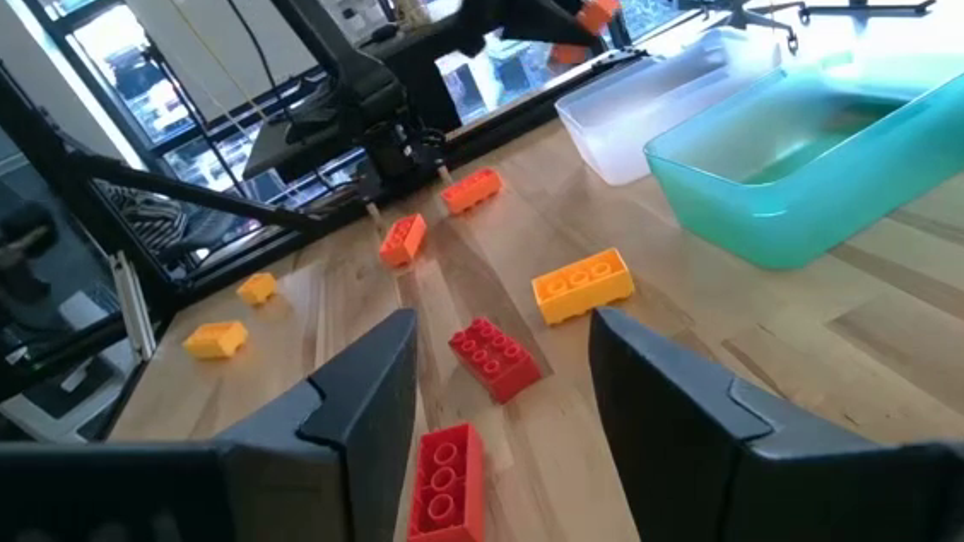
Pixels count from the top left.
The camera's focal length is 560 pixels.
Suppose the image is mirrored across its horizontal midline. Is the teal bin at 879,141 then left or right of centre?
right

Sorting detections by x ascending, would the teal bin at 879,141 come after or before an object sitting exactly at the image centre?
after

